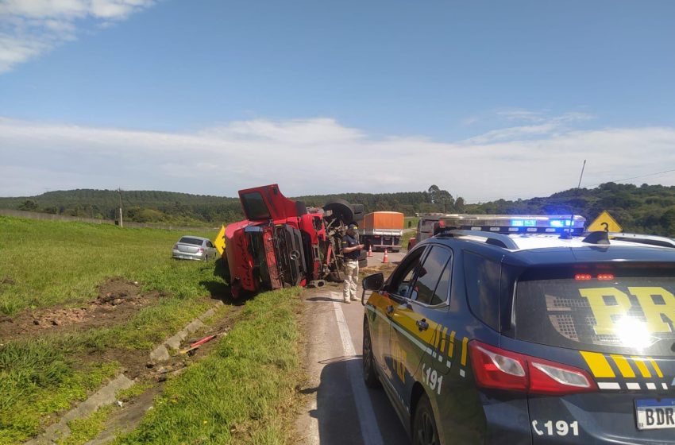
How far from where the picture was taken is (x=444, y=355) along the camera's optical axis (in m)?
2.83

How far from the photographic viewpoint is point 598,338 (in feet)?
7.67

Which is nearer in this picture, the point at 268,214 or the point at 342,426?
the point at 342,426

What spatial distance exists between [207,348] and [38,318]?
325 centimetres

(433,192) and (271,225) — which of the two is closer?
(271,225)

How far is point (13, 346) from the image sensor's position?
6043 millimetres

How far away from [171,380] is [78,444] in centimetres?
168

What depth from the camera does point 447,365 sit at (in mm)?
2760

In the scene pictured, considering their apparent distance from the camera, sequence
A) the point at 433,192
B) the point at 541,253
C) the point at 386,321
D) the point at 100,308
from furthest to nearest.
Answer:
the point at 433,192 > the point at 100,308 > the point at 386,321 > the point at 541,253

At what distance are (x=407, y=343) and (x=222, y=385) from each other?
273 cm

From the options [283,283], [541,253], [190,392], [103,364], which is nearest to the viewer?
[541,253]

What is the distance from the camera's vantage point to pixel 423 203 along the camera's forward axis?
75562mm

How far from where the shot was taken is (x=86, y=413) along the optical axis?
215 inches

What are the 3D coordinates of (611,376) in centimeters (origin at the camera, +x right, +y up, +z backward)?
(129, -72, -222)

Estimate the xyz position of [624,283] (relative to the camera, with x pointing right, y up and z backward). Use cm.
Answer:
(151, -32, -249)

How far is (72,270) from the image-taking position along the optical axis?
49.7ft

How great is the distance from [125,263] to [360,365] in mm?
14806

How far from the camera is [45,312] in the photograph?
9.16 m

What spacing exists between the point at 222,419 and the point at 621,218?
1173 centimetres

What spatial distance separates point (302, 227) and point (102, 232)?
40.6 m

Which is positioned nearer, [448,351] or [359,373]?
[448,351]

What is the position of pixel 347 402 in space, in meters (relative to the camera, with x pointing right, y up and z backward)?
(0.11, -1.93, -5.09)

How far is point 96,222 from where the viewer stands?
2291 inches
